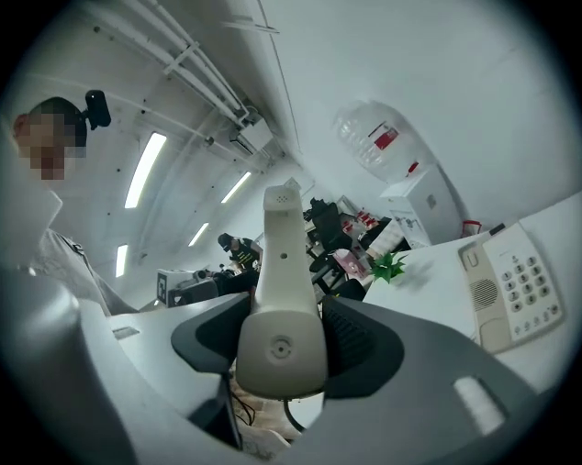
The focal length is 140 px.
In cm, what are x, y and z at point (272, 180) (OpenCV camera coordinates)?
(-66.5, -185.4, 470.5)

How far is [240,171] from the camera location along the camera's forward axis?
3946 millimetres

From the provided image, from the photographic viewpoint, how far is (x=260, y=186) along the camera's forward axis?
15.682 ft

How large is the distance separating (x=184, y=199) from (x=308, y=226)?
3.288 m

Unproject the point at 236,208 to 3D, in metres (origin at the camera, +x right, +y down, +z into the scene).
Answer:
(-2.073, -0.900, 5.020)

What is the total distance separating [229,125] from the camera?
2.079 metres

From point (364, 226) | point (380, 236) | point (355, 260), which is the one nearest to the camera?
point (380, 236)

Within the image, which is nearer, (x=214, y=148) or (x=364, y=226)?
(x=364, y=226)

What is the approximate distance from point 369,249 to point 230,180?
428.9 cm

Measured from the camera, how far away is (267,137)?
267.0cm

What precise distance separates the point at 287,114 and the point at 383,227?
6.219 ft

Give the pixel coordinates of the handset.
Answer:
(280,300)

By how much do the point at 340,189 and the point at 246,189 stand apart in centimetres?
348.5

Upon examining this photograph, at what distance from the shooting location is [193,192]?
3161 mm

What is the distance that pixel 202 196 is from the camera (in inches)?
143.21

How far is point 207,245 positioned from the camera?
5472mm

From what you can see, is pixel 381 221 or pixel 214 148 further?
pixel 214 148

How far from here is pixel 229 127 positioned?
2.148 metres
